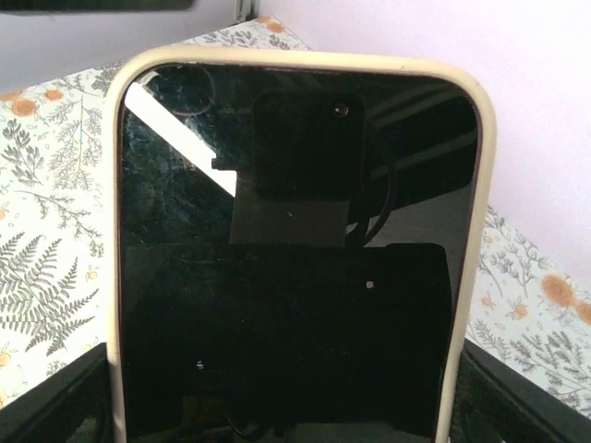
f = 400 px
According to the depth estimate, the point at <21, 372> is 32.5 centimetres from the camera.
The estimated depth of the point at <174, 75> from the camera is 7.1 centimetres.
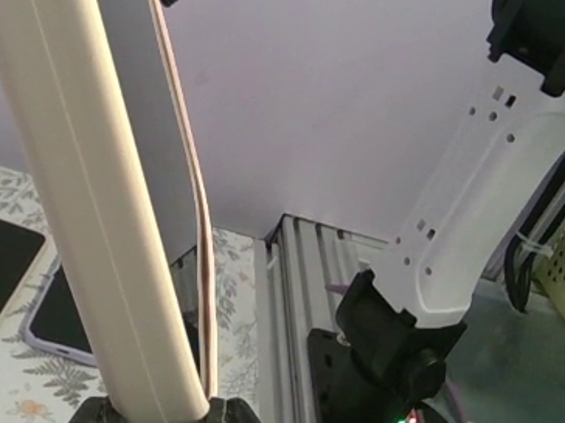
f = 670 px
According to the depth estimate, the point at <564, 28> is 40.6 centimetres from the camera.
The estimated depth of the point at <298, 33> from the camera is 75.5 centimetres.
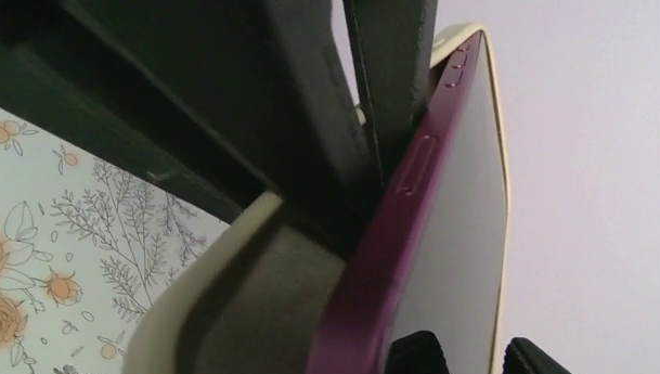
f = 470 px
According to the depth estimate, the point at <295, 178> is 6.4 centimetres from the camera.
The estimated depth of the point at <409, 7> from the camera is 8.3 centimetres.
